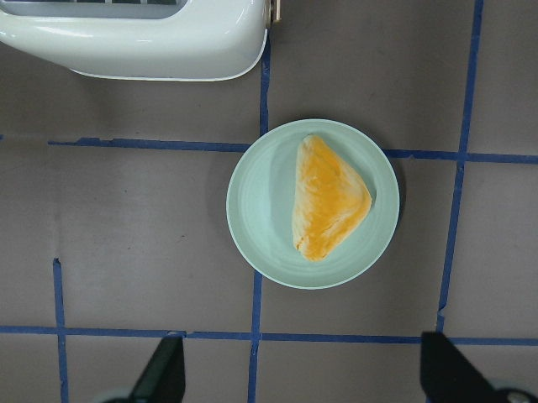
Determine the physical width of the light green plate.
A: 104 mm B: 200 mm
B: 200 mm

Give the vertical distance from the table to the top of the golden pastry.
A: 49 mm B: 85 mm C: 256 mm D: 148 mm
A: 49 mm

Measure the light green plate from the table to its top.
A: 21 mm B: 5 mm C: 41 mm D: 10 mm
A: 21 mm

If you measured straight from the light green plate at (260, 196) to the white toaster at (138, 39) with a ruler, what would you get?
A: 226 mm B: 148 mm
A: 226 mm

